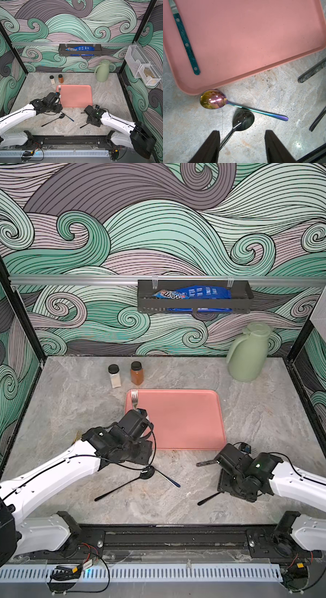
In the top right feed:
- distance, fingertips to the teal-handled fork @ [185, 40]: 0.193 m
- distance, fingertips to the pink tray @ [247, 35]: 0.193 m
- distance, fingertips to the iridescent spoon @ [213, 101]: 0.099 m
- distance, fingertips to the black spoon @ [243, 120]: 0.097 m
